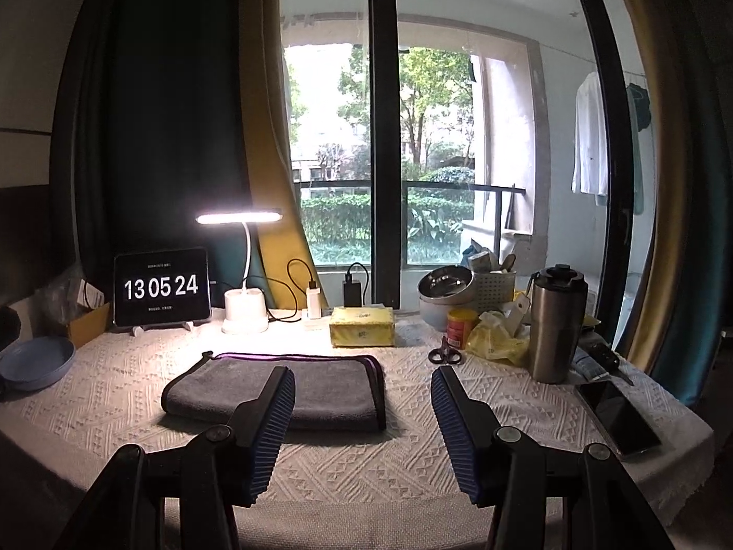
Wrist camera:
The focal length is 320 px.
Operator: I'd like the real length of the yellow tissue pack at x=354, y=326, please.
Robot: I make the yellow tissue pack at x=354, y=326 about 11.9 centimeters.
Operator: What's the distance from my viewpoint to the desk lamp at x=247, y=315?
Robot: Looks like 68.1 centimeters.
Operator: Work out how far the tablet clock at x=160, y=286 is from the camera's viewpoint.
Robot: The tablet clock at x=160, y=286 sits about 64.7 centimeters away.
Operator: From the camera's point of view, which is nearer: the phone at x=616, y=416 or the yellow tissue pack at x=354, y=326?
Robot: It's the phone.
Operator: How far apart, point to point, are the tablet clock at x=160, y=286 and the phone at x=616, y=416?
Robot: 90.1 centimeters
